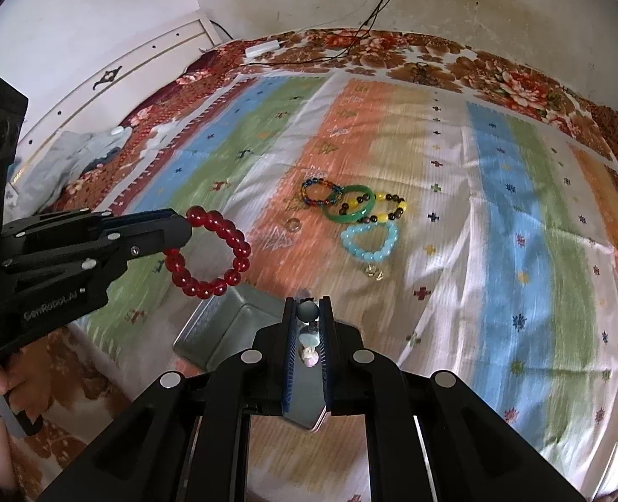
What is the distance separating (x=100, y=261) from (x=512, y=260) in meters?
0.394

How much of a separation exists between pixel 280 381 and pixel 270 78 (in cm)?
82.7

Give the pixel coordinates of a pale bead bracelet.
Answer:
[309, 341]

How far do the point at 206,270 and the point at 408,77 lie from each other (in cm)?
72.2

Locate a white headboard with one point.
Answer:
[100,85]

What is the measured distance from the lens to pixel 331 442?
0.621ft

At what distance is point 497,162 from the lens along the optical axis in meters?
0.368

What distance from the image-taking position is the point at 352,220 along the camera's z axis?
0.334 m

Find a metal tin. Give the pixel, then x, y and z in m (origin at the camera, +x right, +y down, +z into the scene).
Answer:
(227, 328), at (-0.088, 0.084, 0.267)

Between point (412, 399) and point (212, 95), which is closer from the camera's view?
point (412, 399)

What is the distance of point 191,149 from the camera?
49.2cm

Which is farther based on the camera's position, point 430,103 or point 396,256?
point 430,103

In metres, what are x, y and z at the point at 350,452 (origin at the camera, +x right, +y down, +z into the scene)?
(0.036, 0.179, 0.179)

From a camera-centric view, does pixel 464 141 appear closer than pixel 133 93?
Yes

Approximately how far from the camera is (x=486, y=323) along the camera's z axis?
0.777 feet

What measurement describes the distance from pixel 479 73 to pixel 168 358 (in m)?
1.033

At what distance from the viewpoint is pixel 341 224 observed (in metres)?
0.338

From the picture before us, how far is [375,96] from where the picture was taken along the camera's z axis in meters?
0.526

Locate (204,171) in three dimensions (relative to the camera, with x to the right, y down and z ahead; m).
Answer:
(-0.190, -0.143, 0.436)

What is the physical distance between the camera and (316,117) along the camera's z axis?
19.50 inches
